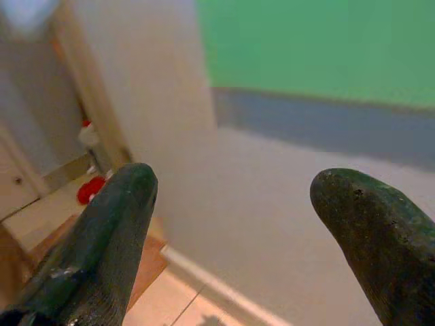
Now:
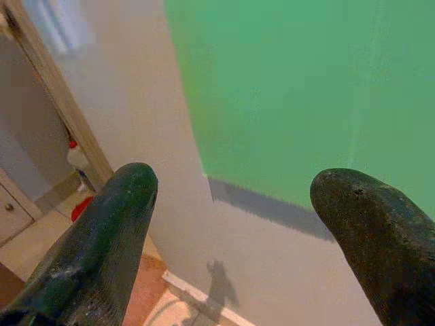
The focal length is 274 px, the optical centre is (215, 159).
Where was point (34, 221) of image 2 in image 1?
[40, 197]
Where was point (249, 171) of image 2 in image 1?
[256, 80]
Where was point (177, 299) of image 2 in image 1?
[176, 278]
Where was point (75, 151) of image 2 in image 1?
[87, 129]
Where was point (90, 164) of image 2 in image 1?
[100, 142]
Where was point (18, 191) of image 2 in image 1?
[28, 165]
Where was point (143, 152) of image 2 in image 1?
[150, 91]
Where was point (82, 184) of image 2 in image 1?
[91, 166]
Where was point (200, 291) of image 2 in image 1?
[200, 268]
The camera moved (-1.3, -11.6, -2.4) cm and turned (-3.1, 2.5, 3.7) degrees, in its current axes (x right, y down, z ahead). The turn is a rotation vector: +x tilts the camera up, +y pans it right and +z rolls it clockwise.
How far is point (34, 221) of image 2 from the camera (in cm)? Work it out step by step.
Match in image 1: (40, 197)
Lens distortion: small
Without the rotation = (40, 197) rotated by (3.1, -2.5, -3.7) degrees = (26, 195)
Disparity in y = 195 − 221 = -26 px
Pixels from centre = 195 − 159 = 36 px
Depth = (focal length × move down − pixels from centre × move ahead) / disparity = (274 × (-11.6) − 36 × (-2.4)) / (-26) = (-3178.4 − (-86.4)) / (-26) = -3092 / (-26) = 118.9 cm
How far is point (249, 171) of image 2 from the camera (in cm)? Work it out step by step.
Match in image 1: (256, 80)
Lens distortion: small
Without the rotation = (256, 80) rotated by (3.1, -2.5, -3.7) degrees = (239, 62)
Disparity in y = 62 − 171 = -109 px
Pixels from centre = 62 − 159 = -97 px
Depth = (focal length × move down − pixels from centre × move ahead) / disparity = (274 × (-11.6) − (-97) × (-2.4)) / (-109) = (-3178.4 − 232.8) / (-109) = -3411.2 / (-109) = 31.3 cm
